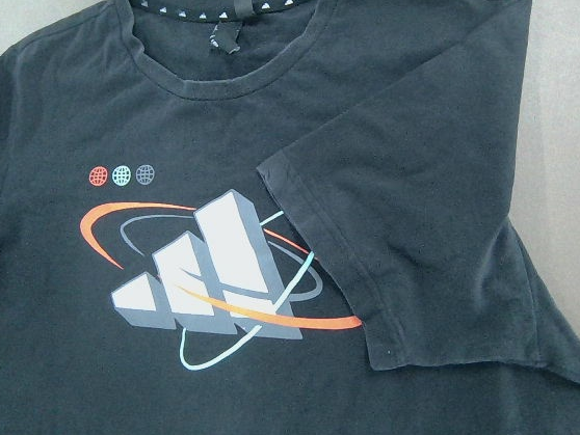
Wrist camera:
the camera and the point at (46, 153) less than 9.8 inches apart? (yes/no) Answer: no
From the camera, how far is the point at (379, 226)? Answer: 13.6 inches
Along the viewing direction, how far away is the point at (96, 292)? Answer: 16.2 inches
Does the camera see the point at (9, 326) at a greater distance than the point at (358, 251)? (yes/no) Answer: yes
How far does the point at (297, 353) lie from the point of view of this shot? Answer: 14.0 inches
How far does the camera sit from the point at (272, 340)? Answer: 14.3 inches
